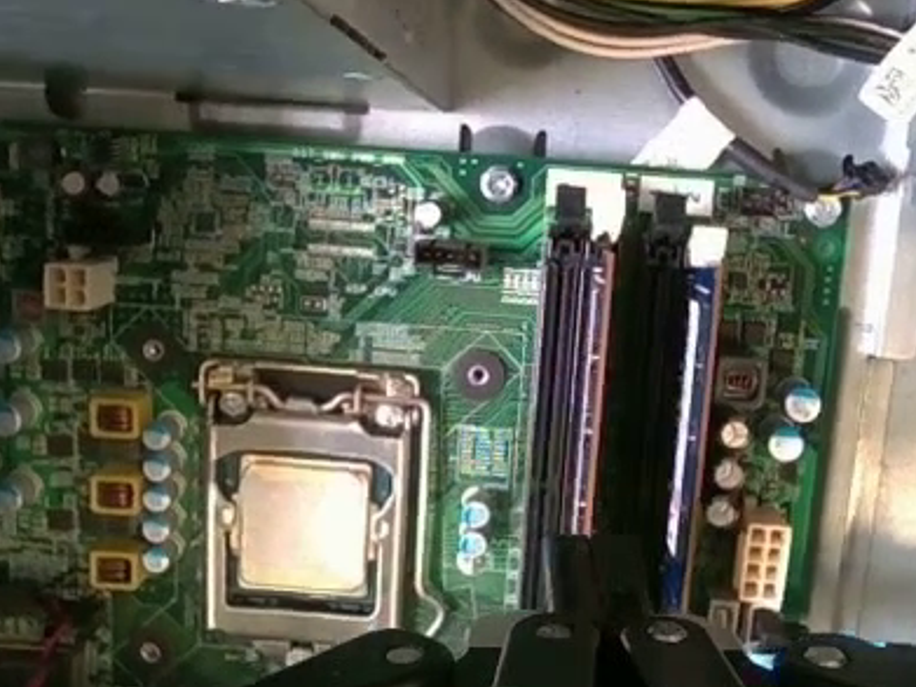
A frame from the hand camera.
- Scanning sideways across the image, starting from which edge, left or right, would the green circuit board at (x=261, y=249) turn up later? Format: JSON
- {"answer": "right"}
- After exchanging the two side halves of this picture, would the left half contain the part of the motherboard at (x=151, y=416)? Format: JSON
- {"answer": "no"}
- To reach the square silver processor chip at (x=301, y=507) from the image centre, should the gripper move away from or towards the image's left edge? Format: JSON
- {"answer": "towards"}
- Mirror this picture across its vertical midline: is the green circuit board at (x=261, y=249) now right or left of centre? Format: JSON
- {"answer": "right"}
